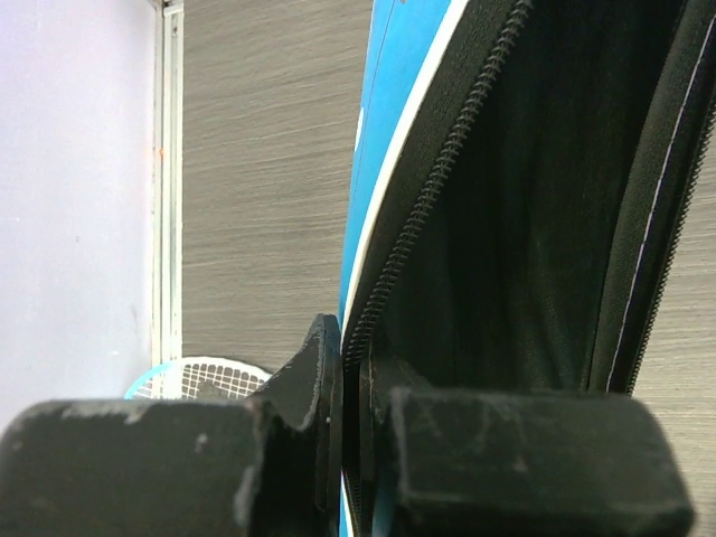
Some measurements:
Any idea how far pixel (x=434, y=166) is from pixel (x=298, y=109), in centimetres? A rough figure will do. 38 cm.
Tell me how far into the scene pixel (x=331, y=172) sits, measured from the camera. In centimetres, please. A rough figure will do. 41 cm.
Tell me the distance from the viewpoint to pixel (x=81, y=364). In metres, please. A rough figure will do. 0.43 m.
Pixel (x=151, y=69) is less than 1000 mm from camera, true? Yes.
